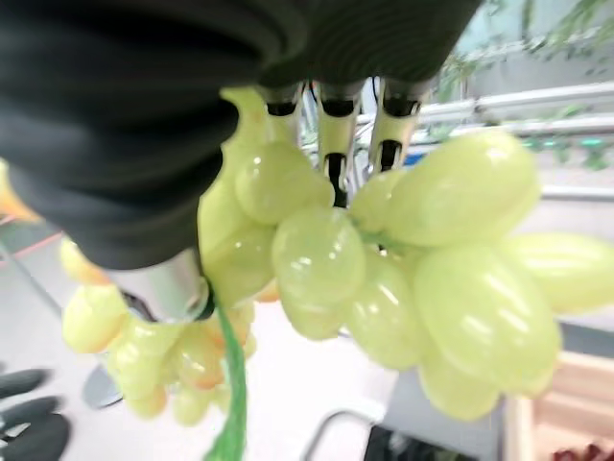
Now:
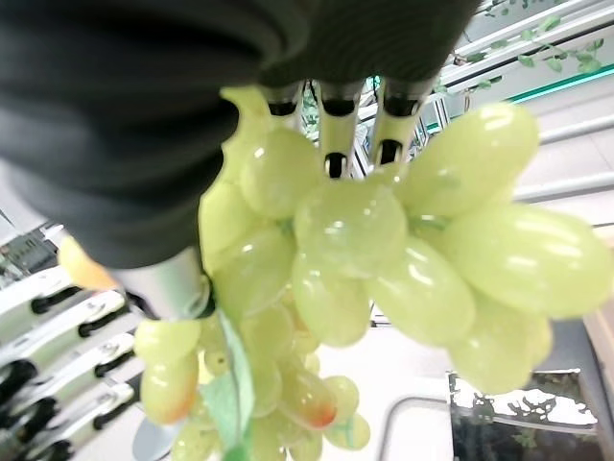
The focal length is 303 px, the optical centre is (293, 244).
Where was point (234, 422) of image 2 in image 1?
out of view
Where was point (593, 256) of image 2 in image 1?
moved
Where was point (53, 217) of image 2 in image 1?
on the gripper
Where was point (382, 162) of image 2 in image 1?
on the gripper
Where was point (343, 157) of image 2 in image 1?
on the gripper
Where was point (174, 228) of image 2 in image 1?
on the gripper
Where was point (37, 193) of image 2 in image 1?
on the gripper
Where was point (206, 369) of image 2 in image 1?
out of view
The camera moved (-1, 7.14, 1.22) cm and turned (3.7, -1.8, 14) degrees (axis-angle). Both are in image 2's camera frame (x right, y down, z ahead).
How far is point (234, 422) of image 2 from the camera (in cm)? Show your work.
Same point in image 1: out of view, so can't triangulate
Depth ≈ 10.2 cm
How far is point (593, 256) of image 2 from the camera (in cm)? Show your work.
Same point in image 1: it moved, so can't triangulate
Depth ≈ 7.7 cm
